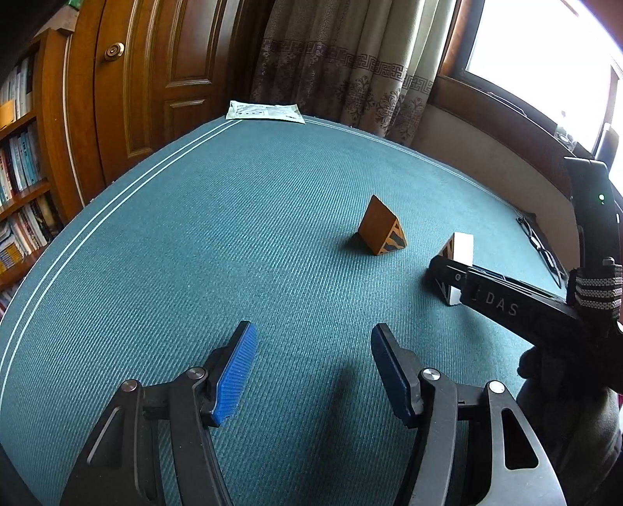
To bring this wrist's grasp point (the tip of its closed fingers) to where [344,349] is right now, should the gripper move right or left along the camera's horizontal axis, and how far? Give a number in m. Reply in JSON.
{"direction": "right", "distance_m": 0.019}

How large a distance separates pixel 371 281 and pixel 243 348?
0.347 feet

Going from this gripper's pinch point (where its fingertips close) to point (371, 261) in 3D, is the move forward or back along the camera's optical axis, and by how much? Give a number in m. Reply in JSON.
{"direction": "forward", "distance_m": 0.054}

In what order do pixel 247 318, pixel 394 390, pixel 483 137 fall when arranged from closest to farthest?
pixel 394 390 → pixel 247 318 → pixel 483 137

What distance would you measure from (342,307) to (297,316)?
30 millimetres

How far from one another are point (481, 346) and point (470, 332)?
0.016 metres

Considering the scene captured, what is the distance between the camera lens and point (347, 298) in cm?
15.6

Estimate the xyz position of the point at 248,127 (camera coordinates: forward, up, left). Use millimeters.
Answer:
(331, 220, 102)

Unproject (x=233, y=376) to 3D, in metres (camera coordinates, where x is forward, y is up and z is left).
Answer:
(0.082, -0.044, 0.030)

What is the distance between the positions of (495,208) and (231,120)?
1.706ft

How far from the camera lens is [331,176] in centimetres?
26.6

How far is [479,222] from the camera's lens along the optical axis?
29.4 cm

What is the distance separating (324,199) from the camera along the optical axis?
0.229 meters

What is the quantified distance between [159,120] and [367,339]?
3.271 feet

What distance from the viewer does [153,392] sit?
6.4 cm

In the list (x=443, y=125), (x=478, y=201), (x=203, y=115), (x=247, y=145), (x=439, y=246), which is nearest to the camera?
(x=439, y=246)

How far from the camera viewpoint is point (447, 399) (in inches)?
2.32

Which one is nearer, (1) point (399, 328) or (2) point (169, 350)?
(2) point (169, 350)

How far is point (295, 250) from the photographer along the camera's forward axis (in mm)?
175

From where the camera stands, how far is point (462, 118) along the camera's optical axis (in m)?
0.490

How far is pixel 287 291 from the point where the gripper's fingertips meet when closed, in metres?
0.030

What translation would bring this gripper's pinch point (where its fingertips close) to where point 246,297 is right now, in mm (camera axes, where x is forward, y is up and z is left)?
(10, 14, 39)

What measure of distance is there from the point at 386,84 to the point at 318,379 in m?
0.700

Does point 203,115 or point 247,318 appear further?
point 203,115

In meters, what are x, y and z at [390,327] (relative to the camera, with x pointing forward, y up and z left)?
(0.147, -0.042, -0.052)

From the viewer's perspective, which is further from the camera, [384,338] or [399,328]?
[399,328]

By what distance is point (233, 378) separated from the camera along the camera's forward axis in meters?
0.082
